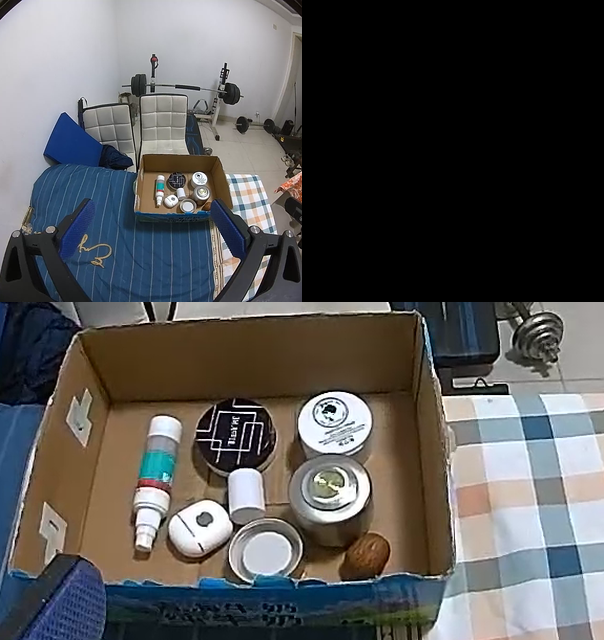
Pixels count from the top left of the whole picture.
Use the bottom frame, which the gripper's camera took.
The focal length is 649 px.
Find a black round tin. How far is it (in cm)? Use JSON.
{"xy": [234, 439], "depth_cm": 59.4}
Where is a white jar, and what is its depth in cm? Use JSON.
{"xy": [335, 424], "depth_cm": 58.6}
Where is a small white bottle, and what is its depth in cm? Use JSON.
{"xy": [248, 492], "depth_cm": 56.7}
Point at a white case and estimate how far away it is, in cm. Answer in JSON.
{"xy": [200, 529], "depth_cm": 54.3}
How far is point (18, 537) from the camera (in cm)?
44.7
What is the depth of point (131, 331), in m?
0.584
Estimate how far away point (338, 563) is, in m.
0.541
